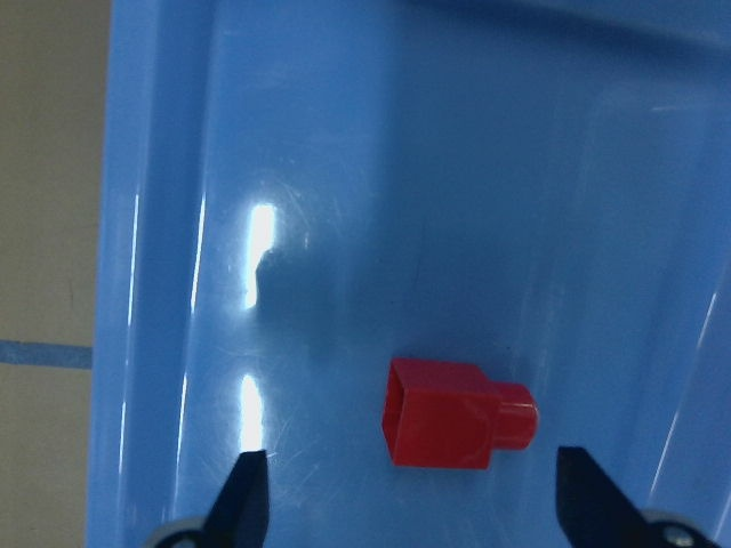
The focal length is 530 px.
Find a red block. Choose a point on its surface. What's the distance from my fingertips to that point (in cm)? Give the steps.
Where the fingertips would meet: at (409, 466), depth: about 16.0 cm
Red block: at (448, 416), depth: about 20.9 cm
Ahead = object depth - fingertip depth = 20.9 - 16.0 = 4.9 cm
Right of the fingertips: about 1.9 cm
Down from the fingertips: about -0.2 cm
Straight-line distance = sqrt(ahead^2 + right^2 + down^2) = sqrt(4.9^2 + 1.9^2 + (-0.2)^2) = 5.3 cm
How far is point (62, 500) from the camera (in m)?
0.26
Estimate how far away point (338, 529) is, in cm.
25.5
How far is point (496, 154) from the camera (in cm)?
22.6
